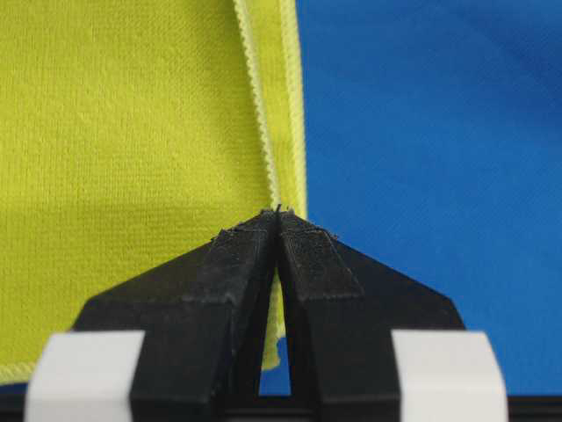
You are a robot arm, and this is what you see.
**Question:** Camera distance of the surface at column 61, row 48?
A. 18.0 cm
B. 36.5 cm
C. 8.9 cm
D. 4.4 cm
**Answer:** A

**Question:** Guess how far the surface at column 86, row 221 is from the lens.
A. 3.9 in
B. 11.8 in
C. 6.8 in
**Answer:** C

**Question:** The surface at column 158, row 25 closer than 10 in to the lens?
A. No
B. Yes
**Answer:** B

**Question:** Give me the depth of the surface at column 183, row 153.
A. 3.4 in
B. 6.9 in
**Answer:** B

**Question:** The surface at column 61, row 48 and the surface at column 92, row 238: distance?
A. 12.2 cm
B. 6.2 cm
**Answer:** B

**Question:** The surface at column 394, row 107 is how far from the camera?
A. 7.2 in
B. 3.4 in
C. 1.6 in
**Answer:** A

